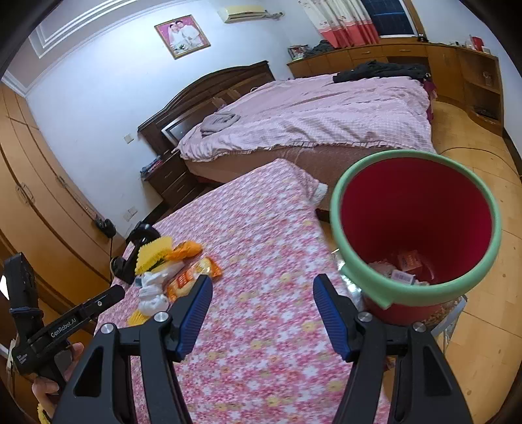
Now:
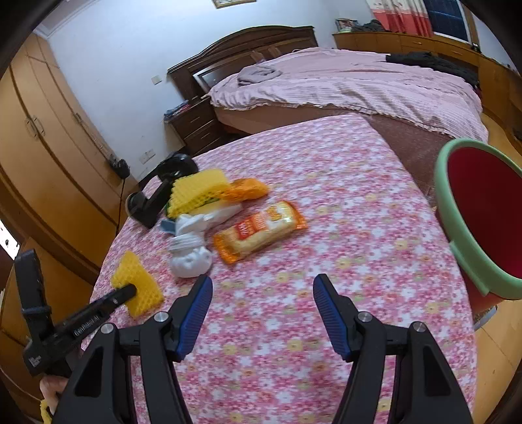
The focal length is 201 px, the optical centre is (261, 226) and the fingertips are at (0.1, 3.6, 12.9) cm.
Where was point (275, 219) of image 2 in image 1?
[198, 271]
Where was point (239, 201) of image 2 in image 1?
[180, 259]
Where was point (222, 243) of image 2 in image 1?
[171, 291]
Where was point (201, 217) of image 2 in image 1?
[160, 274]
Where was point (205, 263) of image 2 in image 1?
[164, 304]
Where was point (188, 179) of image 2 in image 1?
[147, 246]
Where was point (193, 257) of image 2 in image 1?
[156, 301]
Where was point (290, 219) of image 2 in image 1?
[208, 270]
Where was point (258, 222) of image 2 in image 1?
[189, 275]
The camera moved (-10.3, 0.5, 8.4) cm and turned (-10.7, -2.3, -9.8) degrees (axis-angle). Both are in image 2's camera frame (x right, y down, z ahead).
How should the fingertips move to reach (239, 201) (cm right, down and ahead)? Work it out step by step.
In image 1: (180, 259)
Lens distortion: too large to triangulate
Depth ≈ 25.5 cm
Right of the camera = (x − centre x) × depth ÷ focal length = (239 − 261) × 25.5 ÷ 201 = -2.8 cm
Down from the camera = (y − centre y) × depth ÷ focal length = (201 − 226) × 25.5 ÷ 201 = -3.2 cm
From the fingertips = (right, down, depth) − fingertips = (-2.8, -3.2, 25.5) − (0.1, 3.6, 12.9) = (-2.9, -6.8, 12.6) cm
Would the fingertips close on that exact spot? no
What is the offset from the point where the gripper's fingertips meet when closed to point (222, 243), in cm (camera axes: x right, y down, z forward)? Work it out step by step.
In image 1: (171, 291)
Lens distortion: too large to triangulate
Depth ≈ 23.4 cm
Right of the camera ≈ -4.7 cm
Down from the camera ≈ 2.0 cm
From the fingertips = (right, down, depth) − fingertips = (-4.7, 2.0, 23.4) − (0.1, 3.6, 12.9) = (-4.8, -1.6, 10.5) cm
Would the fingertips close on that exact spot? no
